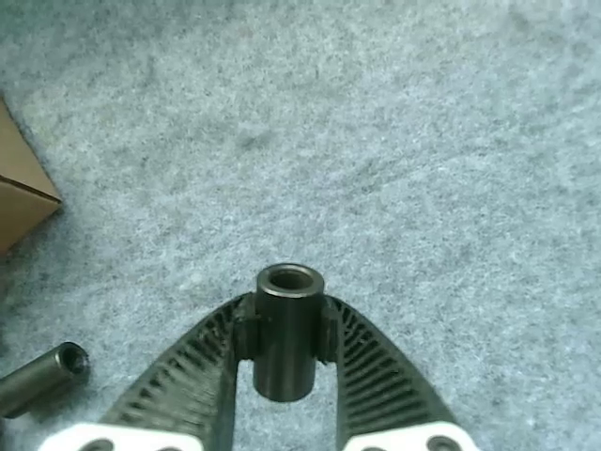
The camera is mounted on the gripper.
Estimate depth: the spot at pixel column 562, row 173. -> about 6.6 inches
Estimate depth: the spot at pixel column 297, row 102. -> about 7.6 inches
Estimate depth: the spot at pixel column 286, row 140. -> about 7.5 inches
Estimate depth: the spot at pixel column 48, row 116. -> about 8.4 inches
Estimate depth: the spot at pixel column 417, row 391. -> about 3.4 inches
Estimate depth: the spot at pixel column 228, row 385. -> about 3.6 inches
